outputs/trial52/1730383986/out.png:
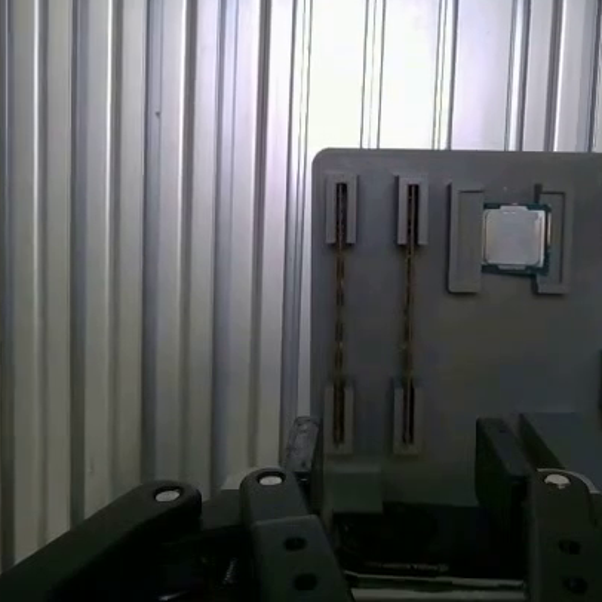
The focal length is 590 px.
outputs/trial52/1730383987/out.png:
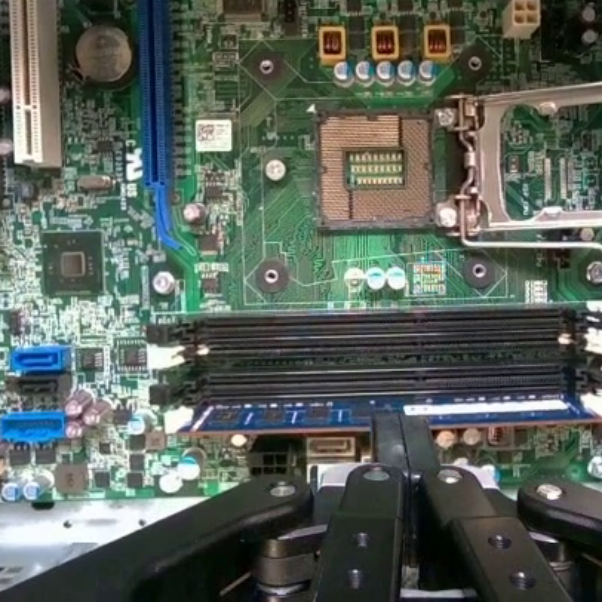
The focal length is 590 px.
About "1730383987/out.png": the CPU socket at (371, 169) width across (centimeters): 4.1
